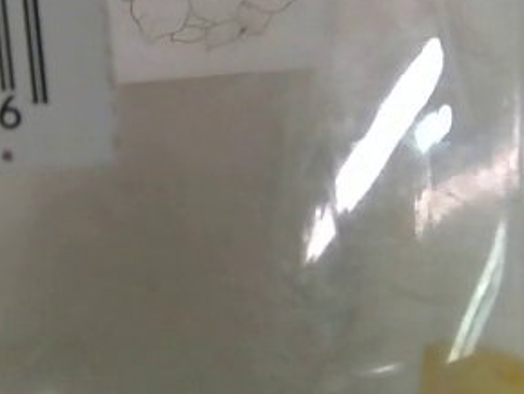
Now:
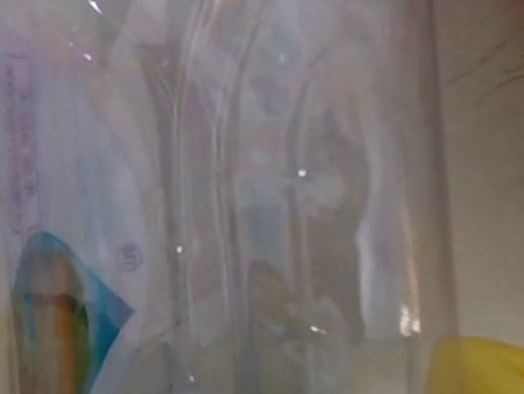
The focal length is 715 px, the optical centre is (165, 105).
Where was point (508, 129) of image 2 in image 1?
out of view
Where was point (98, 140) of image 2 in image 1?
out of view
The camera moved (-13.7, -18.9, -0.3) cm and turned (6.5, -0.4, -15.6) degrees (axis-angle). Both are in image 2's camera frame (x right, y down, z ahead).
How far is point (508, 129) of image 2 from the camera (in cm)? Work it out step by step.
Same point in image 1: out of view, so can't triangulate
Depth by eye: about 11.4 cm
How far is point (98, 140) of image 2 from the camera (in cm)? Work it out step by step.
Same point in image 1: out of view, so can't triangulate
Depth by eye: about 11.3 cm
